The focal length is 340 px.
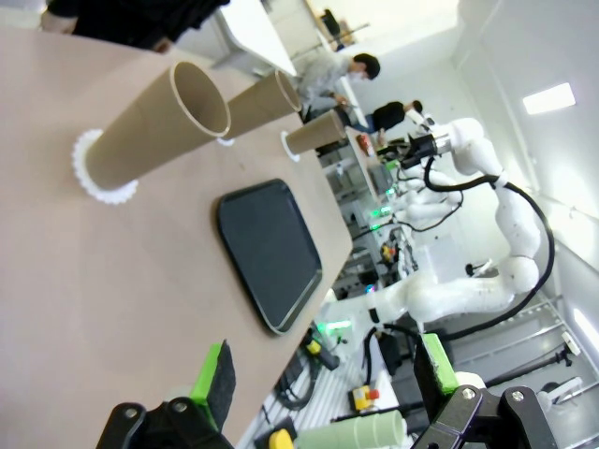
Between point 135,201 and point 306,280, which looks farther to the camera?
point 306,280

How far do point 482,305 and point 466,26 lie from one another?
4.146 metres

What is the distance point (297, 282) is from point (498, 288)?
2.062 feet

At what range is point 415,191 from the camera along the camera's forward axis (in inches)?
104.02

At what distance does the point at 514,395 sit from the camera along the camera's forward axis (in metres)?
0.078

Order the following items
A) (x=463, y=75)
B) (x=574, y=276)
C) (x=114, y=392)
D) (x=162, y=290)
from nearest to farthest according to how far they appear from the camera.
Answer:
(x=114, y=392) → (x=162, y=290) → (x=574, y=276) → (x=463, y=75)

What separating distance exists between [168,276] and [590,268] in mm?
3660

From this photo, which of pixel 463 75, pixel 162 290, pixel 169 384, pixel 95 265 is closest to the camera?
pixel 95 265

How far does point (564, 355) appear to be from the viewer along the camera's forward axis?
591 millimetres

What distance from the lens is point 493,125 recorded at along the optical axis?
4.107 metres

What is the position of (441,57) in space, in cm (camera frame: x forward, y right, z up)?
(436.0, 213.1, 258.8)

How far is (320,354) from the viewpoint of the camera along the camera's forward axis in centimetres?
94.1

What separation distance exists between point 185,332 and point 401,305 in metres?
0.795

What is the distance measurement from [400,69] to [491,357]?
4.054 metres

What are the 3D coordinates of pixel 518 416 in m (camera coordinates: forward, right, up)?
(0.069, 0.060, -0.051)

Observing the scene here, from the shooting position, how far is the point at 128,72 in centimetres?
43.9

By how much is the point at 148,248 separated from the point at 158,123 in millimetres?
169

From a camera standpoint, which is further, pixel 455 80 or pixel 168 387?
pixel 455 80

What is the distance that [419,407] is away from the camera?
71.0 cm

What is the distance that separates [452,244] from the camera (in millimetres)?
2572

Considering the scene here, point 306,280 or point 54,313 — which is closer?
point 54,313

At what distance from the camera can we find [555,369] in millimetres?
2693

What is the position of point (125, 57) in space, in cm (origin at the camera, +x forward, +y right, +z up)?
(43.9, -27.1, 27.1)
